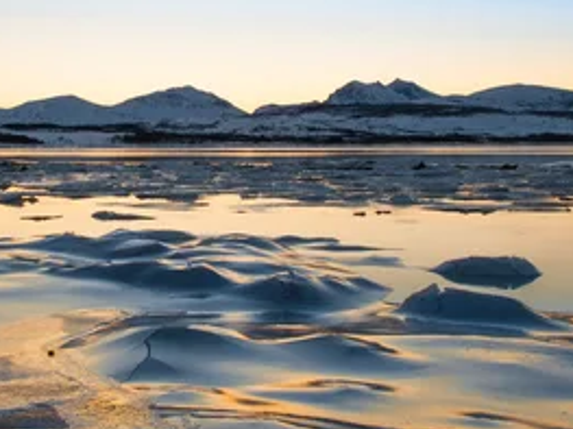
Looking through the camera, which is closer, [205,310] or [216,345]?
[216,345]

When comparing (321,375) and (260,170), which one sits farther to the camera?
(260,170)

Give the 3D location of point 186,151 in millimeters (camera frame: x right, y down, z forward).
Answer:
(-6185, -3901, 62064)

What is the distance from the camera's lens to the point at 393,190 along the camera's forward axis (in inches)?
828

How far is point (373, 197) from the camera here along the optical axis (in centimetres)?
1876

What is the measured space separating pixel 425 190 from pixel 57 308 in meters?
14.9

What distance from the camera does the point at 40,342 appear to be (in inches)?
218

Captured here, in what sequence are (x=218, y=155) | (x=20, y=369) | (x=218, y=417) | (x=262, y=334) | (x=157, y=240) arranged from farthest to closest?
1. (x=218, y=155)
2. (x=157, y=240)
3. (x=262, y=334)
4. (x=20, y=369)
5. (x=218, y=417)

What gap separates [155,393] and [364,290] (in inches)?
130

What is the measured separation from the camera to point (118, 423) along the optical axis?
392 centimetres

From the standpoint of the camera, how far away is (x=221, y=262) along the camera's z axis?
8737 mm

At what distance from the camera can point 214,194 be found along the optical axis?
773 inches

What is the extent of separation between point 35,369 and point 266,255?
469 cm

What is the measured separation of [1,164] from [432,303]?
109 feet

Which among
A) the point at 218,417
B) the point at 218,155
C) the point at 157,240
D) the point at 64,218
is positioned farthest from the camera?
the point at 218,155

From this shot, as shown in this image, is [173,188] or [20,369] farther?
[173,188]

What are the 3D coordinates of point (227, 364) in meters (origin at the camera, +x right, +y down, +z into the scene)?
(-0.30, 0.76, 5.07)

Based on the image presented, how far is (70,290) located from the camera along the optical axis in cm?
741

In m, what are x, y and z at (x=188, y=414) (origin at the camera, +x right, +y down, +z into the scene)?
(-0.40, 0.82, 4.10)

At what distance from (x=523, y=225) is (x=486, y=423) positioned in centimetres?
916

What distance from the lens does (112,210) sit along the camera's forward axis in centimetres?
1545

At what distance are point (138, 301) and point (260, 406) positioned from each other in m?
2.86

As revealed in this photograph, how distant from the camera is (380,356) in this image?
531 cm
